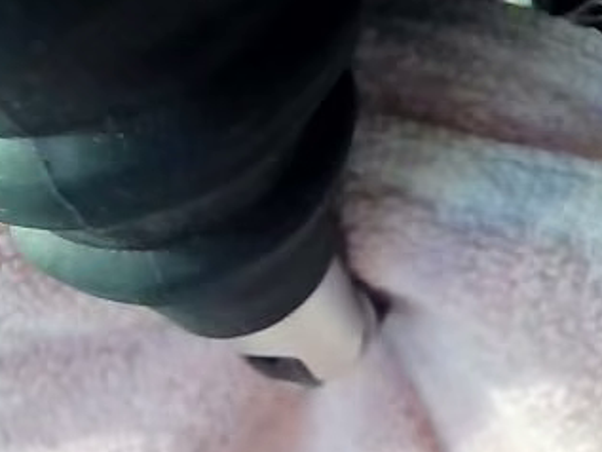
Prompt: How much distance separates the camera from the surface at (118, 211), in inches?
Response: The camera depth at the surface at (118, 211) is 2.6 inches.

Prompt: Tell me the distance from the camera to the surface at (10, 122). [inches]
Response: From where the picture was taken, the surface at (10, 122) is about 2.3 inches away.

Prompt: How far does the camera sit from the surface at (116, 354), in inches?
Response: In camera coordinates, the surface at (116, 354) has a depth of 4.0 inches.

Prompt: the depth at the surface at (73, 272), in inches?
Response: The surface at (73, 272) has a depth from the camera of 2.8 inches.

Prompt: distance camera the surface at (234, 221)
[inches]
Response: In camera coordinates, the surface at (234, 221) has a depth of 2.7 inches.

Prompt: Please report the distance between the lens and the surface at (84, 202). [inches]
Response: Looking through the camera, the surface at (84, 202) is about 2.5 inches away.

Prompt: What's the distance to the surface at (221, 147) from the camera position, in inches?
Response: Relative to the camera, the surface at (221, 147) sits at a depth of 2.5 inches.

